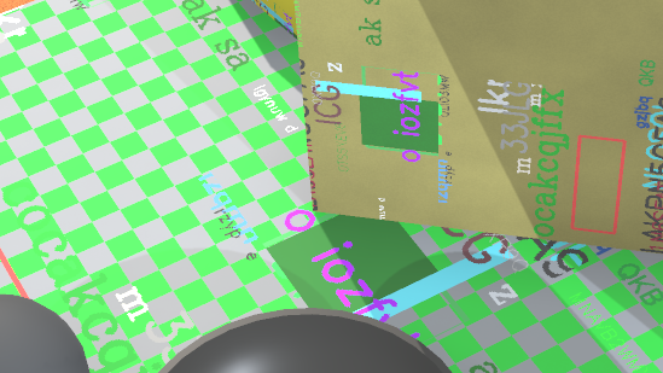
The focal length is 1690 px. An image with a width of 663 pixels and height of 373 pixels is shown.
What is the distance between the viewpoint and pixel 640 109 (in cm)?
62.1

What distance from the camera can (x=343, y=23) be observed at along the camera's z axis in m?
0.620

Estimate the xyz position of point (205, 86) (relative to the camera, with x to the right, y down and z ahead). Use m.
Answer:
(-0.056, -0.045, 0.757)

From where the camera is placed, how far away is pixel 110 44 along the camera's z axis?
0.779 metres

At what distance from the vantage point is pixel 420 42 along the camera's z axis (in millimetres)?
619

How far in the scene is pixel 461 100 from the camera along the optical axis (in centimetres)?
63.7

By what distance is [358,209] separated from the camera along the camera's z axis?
0.695m

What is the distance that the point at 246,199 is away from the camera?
70.9 centimetres

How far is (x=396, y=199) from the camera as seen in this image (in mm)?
686

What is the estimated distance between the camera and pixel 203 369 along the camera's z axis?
0.620 meters
